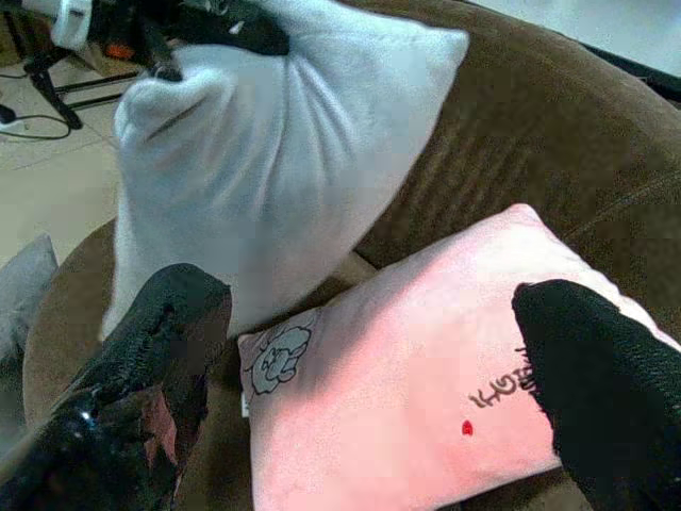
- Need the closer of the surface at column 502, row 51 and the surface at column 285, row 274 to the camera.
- The surface at column 285, row 274
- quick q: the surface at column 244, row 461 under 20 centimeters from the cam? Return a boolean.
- False
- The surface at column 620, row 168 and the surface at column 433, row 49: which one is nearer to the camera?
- The surface at column 433, row 49
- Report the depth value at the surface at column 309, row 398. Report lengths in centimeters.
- Approx. 40.9 centimeters
